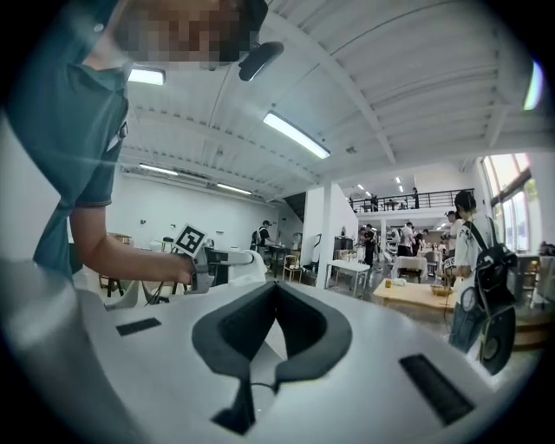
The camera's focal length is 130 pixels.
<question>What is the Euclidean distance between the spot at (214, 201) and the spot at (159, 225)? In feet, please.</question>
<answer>Going straight from the spot at (214, 201) to the spot at (159, 225) covers 7.2 ft.</answer>
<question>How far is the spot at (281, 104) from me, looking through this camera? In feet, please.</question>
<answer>Looking through the camera, the spot at (281, 104) is about 4.5 ft away.</answer>
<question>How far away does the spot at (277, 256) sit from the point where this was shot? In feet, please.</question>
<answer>Along the camera's viewing axis, the spot at (277, 256) is 12.0 ft out.</answer>
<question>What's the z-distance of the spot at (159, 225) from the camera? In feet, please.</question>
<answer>The distance from the camera to the spot at (159, 225) is 11.8 ft.</answer>
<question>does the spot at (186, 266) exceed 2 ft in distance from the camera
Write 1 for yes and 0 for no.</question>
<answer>0</answer>
